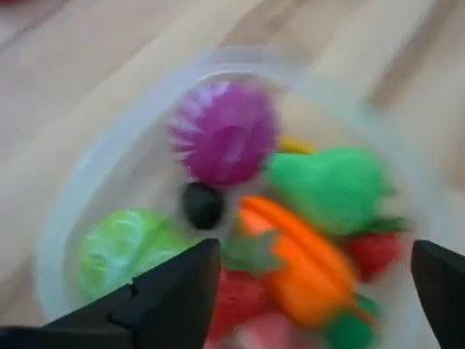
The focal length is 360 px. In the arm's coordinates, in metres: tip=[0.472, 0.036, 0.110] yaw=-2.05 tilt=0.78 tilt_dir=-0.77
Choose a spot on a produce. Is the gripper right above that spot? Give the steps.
Produce: at (299, 260)
Where the gripper would land: (271, 281)
Error right in the image ~ 0.012 m
Error up in the image ~ 0.010 m
Image right, in the arm's axes = (cos(yaw), sin(yaw)) = (cos(-2.05), sin(-2.05)) = (-0.461, -0.887)
Image up, in the arm's axes = (-sin(yaw), cos(yaw)) = (0.887, -0.461)
Move = error right * image right + error up * image up = 0.012 * (-0.461, -0.887) + 0.010 * (0.887, -0.461) = (0.003, -0.015) m
Target = tip + move = (0.472, 0.036) + (0.003, -0.015) = (0.475, 0.021) m
Distance to move = sqrt(0.003**2 + (-0.015)**2) = 0.015 m
Lined up (within 0.02 m)? 0.015 < 0.02, so yes
